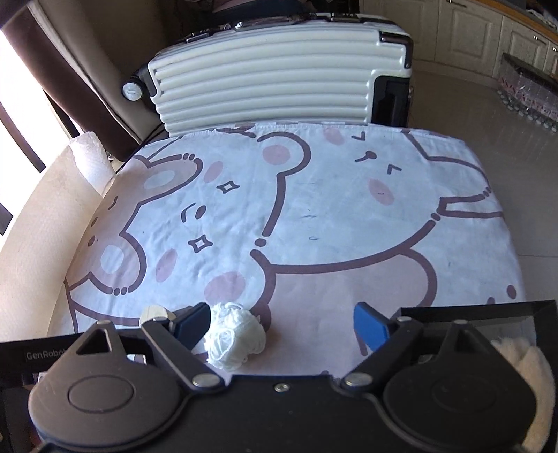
Q1. How far does the camera sit from the black open box near (481, 308) in m?
A1. about 0.17 metres

Q2. I want to know how far the surface at (403, 380) is from the camera. Give it in m.
A2. about 0.05 metres

Q3. How far is the surface at (352, 309) from me, looking through this camera in m?
A3. about 0.26 metres

Q4. How far apart, point to point, are the surface at (488, 189) and the black open box near (481, 308) in m?
A4. about 0.25 metres

Q5. What distance is the surface at (333, 320) from the camera at in m?
A5. about 0.25 metres

Q6. What's the camera depth reading for the surface at (455, 302) in m?
A6. about 0.24 metres

Q7. Give the range difference of the surface at (351, 31) relative to the surface at (450, 411). Give it in m.
A7. about 0.25 metres

